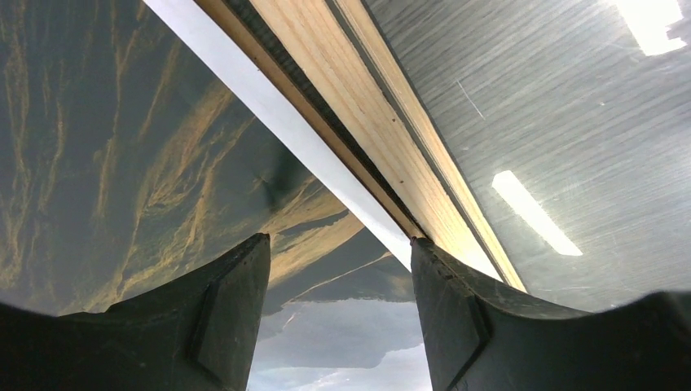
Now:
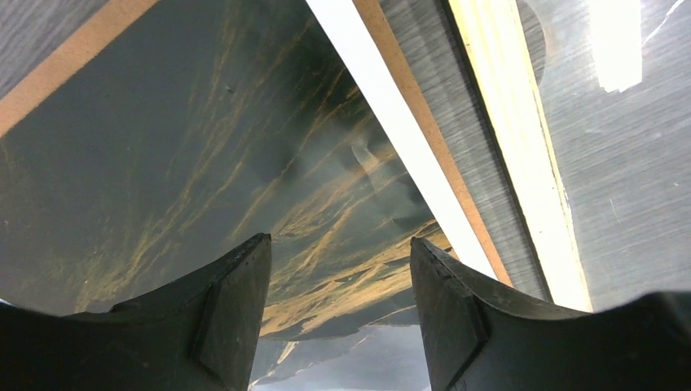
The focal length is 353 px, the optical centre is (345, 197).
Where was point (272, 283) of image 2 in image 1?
[169, 261]
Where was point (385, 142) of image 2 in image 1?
[212, 81]
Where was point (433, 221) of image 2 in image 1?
[312, 179]
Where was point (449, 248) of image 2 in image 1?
[346, 211]
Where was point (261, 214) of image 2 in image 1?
[117, 183]
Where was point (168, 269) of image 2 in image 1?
[52, 252]
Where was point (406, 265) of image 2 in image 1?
[303, 236]
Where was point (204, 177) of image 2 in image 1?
[31, 142]
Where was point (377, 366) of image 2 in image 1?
[318, 345]
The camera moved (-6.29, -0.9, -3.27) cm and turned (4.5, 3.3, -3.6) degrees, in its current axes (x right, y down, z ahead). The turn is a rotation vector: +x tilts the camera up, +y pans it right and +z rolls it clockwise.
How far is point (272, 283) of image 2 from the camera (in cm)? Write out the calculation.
In image 1: (169, 261)
Lens distortion: small
Corrected for the turn = (169, 261) rotated by (-4.5, -3.3, 3.6) degrees = (135, 280)
Shift in x = 135 - 272 = -137 px
Pixels from centre = 135 - 345 = -210 px
Depth = (focal length * move right - pixels from centre * move ahead) / shift = (353 * (-6.29) - (-210) * (-3.27)) / (-137) = (-2220.37 - 686.7) / (-137) = -2907.07 / (-137) = 21.2 cm
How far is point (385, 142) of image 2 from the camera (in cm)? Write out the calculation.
In image 1: (212, 81)
Lens distortion: small
Corrected for the turn = (212, 81) rotated by (-4.5, -3.3, 3.6) degrees = (198, 100)
Shift in x = 198 - 385 = -187 px
Pixels from centre = 198 - 345 = -147 px
Depth = (focal length * move right - pixels from centre * move ahead) / shift = (353 * (-6.29) - (-147) * (-3.27)) / (-187) = (-2220.37 - 480.69) / (-187) = -2701.06 / (-187) = 14.4 cm
